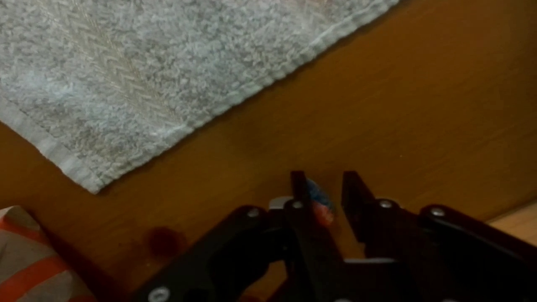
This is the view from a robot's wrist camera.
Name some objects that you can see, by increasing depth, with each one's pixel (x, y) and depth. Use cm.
white towel: [101, 88]; 15.0 cm
orange striped paper bag: [31, 270]; 16.2 cm

